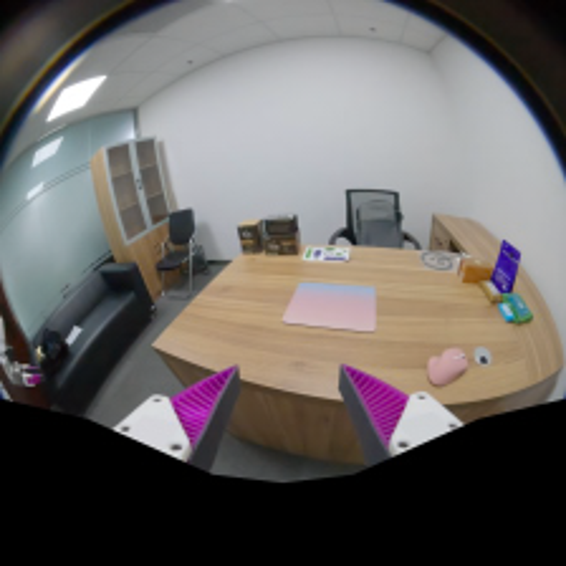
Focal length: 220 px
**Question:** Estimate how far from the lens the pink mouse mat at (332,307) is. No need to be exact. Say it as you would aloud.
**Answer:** Sixty-four centimetres

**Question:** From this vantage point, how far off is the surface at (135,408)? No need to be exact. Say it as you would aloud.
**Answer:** One hundred four centimetres

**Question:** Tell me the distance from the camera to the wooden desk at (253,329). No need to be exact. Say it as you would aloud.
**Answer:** Sixty centimetres

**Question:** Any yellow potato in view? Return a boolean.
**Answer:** False

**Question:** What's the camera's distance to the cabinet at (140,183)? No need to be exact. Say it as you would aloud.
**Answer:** One hundred eighty-five centimetres

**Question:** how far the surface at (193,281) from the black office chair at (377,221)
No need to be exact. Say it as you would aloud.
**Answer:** Two hundred ten centimetres

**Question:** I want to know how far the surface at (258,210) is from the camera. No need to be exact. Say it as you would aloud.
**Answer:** Two hundred twenty-six centimetres

